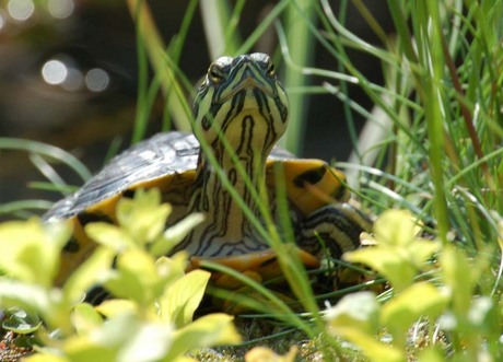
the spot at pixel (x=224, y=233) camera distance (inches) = 27
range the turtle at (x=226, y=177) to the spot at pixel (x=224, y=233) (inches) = 1
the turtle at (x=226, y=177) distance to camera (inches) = 28
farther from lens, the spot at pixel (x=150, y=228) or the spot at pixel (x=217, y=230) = spot at pixel (x=217, y=230)
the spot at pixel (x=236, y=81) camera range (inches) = 26
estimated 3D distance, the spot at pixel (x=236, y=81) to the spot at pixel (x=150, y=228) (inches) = 9
